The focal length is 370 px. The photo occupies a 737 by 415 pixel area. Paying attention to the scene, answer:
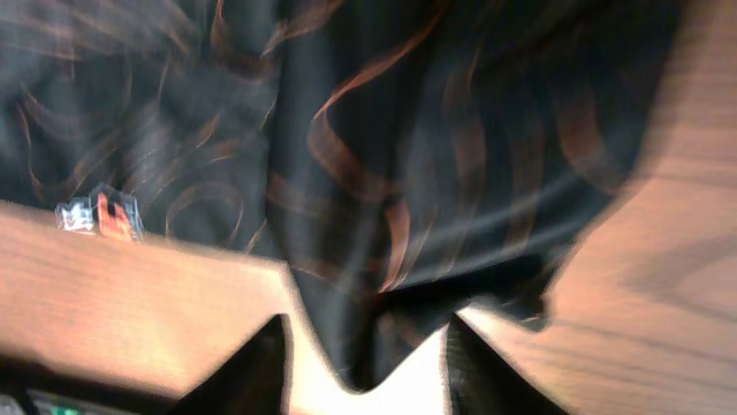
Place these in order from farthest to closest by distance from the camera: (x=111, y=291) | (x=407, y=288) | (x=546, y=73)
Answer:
(x=111, y=291)
(x=407, y=288)
(x=546, y=73)

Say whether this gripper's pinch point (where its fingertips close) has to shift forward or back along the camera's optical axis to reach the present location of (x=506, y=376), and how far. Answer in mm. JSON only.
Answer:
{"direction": "back", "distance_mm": 32}

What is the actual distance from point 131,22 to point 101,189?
0.283 feet

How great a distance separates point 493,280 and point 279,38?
5.04 inches

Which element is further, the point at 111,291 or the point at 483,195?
the point at 111,291

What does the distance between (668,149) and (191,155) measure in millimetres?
187

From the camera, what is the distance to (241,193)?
17.2 cm

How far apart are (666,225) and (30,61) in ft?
0.88

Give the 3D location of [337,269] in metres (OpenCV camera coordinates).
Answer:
(-0.012, 0.028, 0.167)

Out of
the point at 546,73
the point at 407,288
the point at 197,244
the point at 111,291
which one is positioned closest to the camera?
the point at 546,73

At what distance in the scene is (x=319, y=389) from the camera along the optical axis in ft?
0.78

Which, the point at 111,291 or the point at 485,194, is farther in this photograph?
the point at 111,291

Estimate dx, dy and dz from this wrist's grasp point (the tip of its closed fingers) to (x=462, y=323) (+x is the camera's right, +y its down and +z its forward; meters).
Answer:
(0.022, -0.008, -0.010)

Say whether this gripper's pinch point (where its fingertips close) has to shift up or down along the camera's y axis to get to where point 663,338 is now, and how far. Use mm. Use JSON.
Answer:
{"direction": "down", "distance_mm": 25}

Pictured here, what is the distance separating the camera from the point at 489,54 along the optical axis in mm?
123

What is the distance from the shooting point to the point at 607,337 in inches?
6.84

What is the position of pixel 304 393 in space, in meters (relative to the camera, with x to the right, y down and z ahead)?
(-0.040, 0.123, 0.244)

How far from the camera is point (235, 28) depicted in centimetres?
13.6

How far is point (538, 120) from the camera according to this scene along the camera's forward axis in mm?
129

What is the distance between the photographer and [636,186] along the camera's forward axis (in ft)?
0.45

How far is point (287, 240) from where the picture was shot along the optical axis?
170mm

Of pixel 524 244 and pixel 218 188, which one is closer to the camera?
pixel 524 244

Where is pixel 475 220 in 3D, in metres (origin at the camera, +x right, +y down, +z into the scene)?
(0.042, 0.006, 0.144)

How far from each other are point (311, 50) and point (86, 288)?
0.22 metres

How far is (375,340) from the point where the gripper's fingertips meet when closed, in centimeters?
8.9

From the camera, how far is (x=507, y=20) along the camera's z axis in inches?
4.68

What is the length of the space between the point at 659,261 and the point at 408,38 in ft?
0.44
